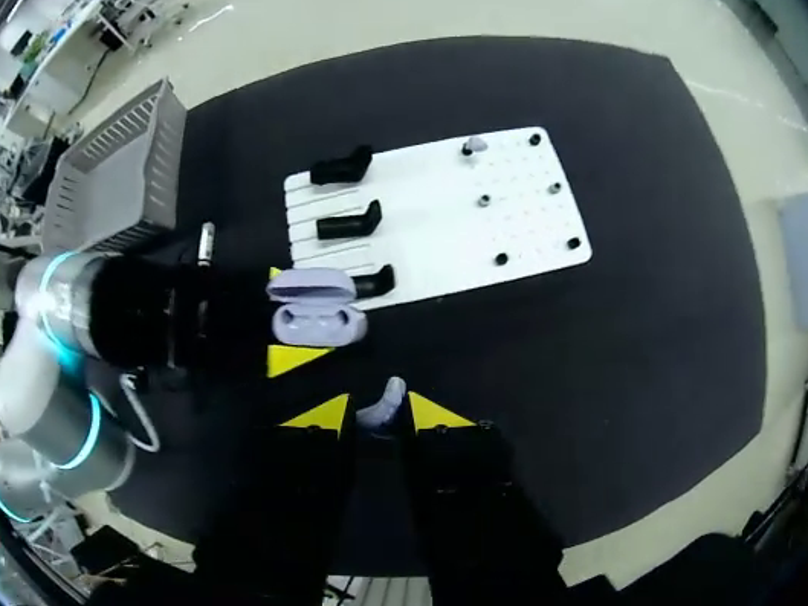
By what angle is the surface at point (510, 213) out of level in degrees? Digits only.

1

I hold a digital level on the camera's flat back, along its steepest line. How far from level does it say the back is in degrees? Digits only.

7

